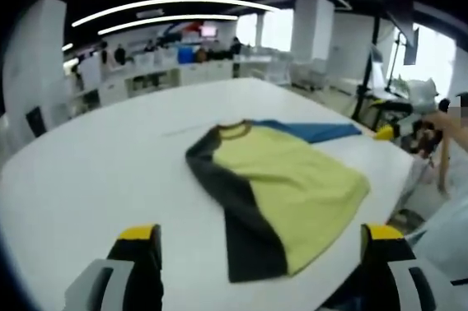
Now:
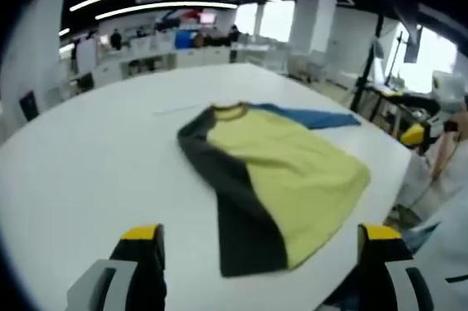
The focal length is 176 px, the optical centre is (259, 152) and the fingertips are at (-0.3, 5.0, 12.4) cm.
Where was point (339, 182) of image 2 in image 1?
[338, 194]
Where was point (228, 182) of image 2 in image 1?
[233, 199]
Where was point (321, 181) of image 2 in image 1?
[321, 194]
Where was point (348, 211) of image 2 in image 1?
[347, 221]
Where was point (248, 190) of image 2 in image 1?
[252, 206]
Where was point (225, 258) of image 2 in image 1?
[232, 266]
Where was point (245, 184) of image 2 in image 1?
[249, 201]
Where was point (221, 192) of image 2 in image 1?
[227, 209]
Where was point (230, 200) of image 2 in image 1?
[235, 216]
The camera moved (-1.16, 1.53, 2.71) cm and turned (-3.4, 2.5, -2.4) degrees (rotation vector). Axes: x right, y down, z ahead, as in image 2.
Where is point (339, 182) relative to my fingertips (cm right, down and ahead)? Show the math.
Match in image 1: (338, 194)
Lens distortion: too large to triangulate
Depth ≈ 32.3 cm
Right of the camera ≈ 16.1 cm
Down from the camera ≈ 6.0 cm
Offset = (right, down, depth) - fingertips = (16.1, 6.0, 32.3) - (-0.3, 5.0, 12.4) = (16.4, 1.0, 19.9) cm
Between the fingers? no
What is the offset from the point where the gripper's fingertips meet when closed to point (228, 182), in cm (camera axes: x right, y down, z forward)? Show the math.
Match in image 1: (233, 199)
Lens distortion: small
With the camera's turn undone = (233, 199) rotated by (3.4, -2.5, 2.4) degrees = (224, 187)
Parallax in y = 187 - 182 = 5 px, too small to triangulate
Depth ≈ 27.8 cm
Right of the camera = (x - centre x) × depth / focal length = (228 - 259) × 27.8 / 176 = -4.9 cm
Down from the camera = (y - centre y) × depth / focal length = (182 - 152) × 27.8 / 176 = 4.7 cm
Offset = (right, down, depth) - fingertips = (-4.9, 4.7, 27.8) - (-0.3, 5.0, 12.4) = (-4.6, -0.3, 15.4) cm
Between the fingers? no
